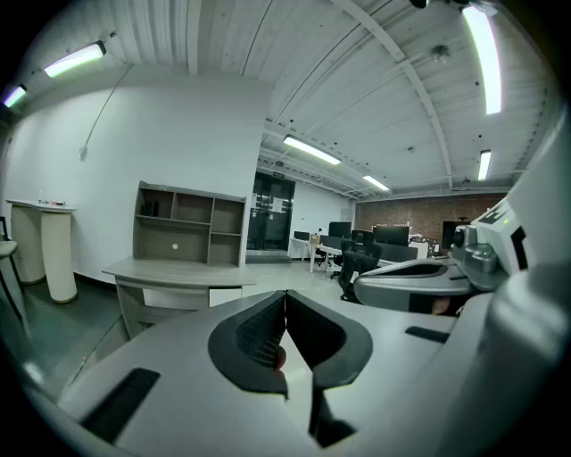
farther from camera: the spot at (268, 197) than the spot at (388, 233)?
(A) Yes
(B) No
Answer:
(A) Yes
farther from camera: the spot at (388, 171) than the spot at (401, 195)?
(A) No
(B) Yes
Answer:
(A) No
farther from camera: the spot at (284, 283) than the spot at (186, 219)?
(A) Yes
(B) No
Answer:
(A) Yes
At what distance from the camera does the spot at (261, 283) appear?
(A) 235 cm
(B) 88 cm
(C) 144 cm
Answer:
(A) 235 cm
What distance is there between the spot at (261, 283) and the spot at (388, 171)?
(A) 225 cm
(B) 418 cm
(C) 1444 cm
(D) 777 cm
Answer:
(B) 418 cm
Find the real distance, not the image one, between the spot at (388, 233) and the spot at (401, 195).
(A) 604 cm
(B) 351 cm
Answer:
(B) 351 cm
